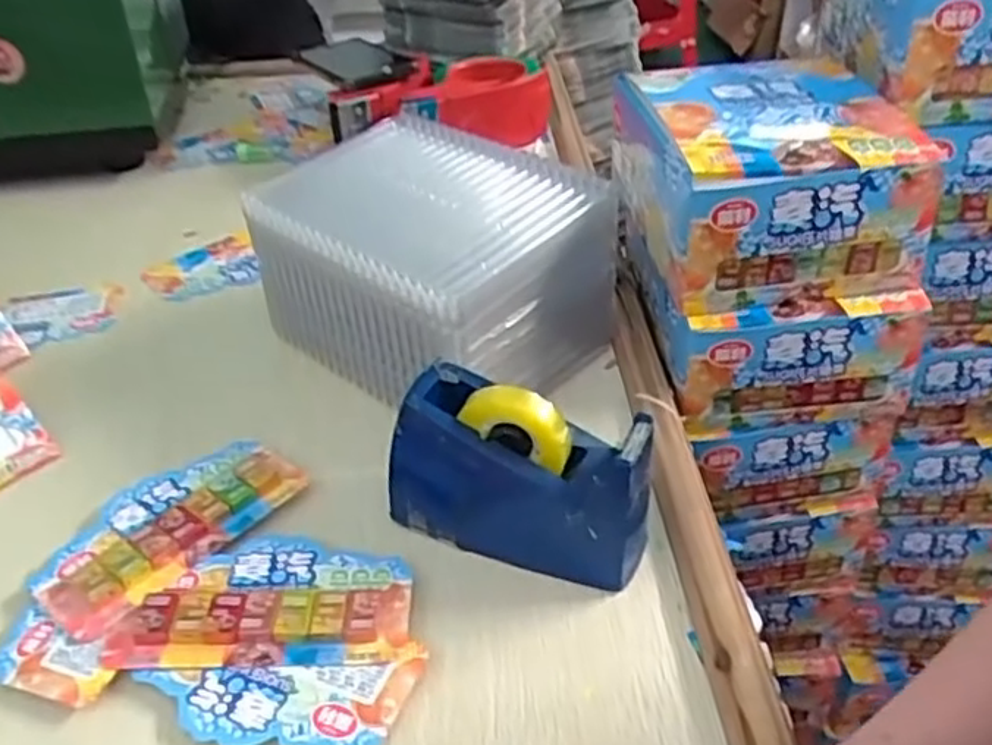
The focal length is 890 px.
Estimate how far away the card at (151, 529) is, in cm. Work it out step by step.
Endpoints: (43, 609), (270, 450)
True span ≈ 15.4 cm
Span in the image = √((270 − 43)² + (609 − 450)²) = 277 px
Depth = focal length × true span ÷ span in the image = 890 × 15.4 ÷ 277 = 49.5 cm
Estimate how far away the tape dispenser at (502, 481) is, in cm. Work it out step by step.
Endpoints: (390, 442), (648, 510)
True span ≈ 14.0 cm
Span in the image = √((648 − 390)² + (510 − 442)²) = 267 px
Depth = focal length × true span ÷ span in the image = 890 × 14.0 ÷ 267 = 46.7 cm
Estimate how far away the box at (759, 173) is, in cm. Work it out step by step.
Endpoints: (613, 173), (941, 173)
True span ≈ 22.0 cm
Span in the image = 941 − 613 = 328 px
Depth = focal length × true span ÷ span in the image = 890 × 22.0 ÷ 328 = 59.7 cm
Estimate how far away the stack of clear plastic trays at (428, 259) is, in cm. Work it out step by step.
Endpoints: (249, 236), (617, 236)
True span ≈ 24.6 cm
Span in the image = 617 − 249 = 368 px
Depth = focal length × true span ÷ span in the image = 890 × 24.6 ÷ 368 = 59.5 cm
